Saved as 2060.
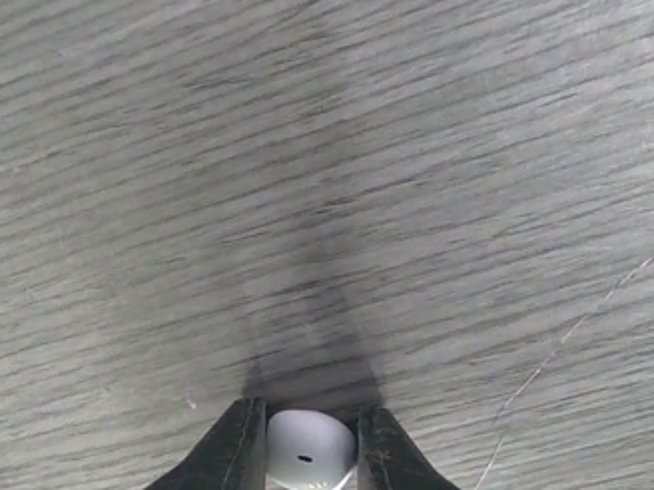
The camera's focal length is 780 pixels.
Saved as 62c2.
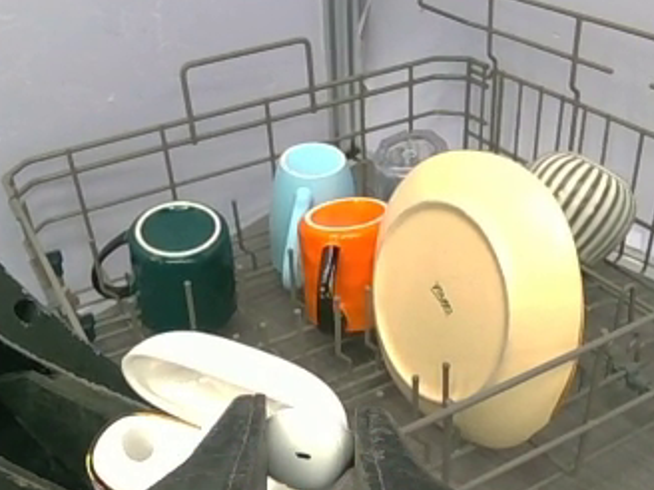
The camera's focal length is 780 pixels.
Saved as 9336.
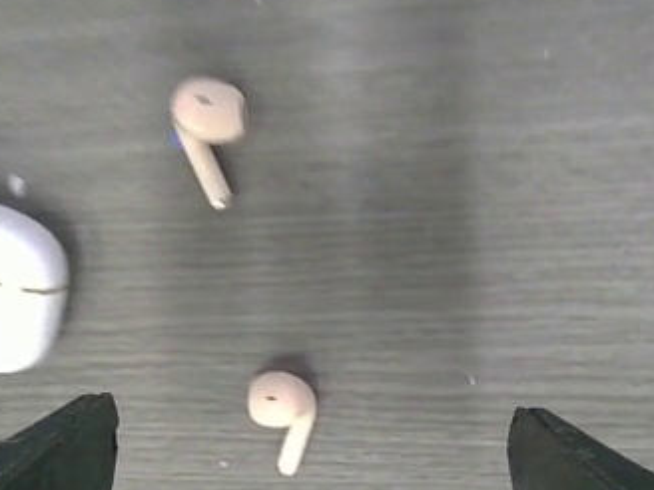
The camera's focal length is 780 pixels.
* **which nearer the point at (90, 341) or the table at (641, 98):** The table at (641, 98)
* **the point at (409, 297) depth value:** 20.5 centimetres
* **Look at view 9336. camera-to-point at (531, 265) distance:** 20.0 centimetres
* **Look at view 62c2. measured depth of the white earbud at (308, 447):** 14.7 centimetres
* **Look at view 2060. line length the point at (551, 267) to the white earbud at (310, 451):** 5.4 centimetres
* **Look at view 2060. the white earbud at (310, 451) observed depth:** 14.2 centimetres
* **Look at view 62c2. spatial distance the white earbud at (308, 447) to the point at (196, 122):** 70.6 centimetres
